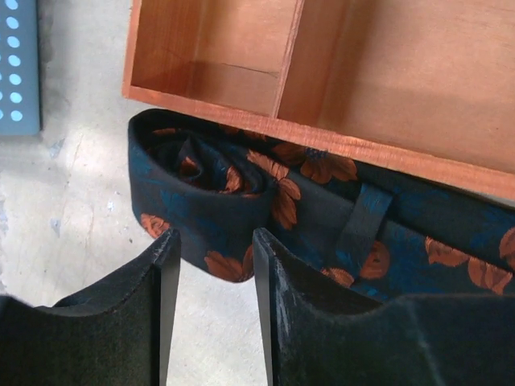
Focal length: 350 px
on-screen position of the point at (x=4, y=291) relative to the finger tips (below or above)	Below
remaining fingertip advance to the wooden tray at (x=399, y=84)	4.7 cm
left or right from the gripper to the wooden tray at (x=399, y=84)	Right
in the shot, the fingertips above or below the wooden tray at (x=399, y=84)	Below
